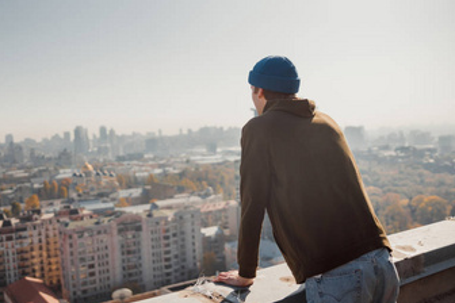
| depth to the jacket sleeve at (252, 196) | 2.29 m |
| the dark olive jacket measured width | 0.49 m |
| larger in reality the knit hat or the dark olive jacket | the dark olive jacket |
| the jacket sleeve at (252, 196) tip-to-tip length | 0.63 m |
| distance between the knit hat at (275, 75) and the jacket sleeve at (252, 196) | 0.51 m |
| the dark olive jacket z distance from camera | 2.27 m |
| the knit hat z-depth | 2.33 m |
